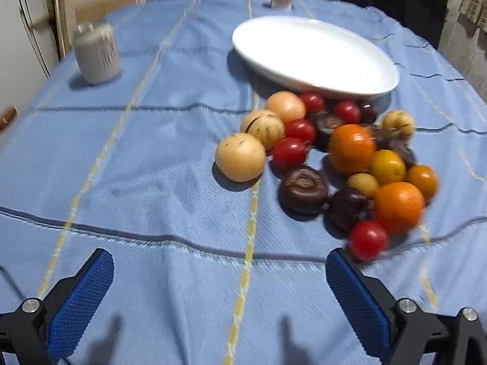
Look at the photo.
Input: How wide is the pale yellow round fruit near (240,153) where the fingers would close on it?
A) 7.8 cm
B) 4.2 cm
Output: B) 4.2 cm
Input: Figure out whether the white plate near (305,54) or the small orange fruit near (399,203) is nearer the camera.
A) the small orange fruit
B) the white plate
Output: A) the small orange fruit
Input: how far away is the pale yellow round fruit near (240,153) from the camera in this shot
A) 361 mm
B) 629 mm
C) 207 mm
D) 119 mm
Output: C) 207 mm
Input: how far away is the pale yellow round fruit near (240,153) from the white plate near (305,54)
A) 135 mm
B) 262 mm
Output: B) 262 mm
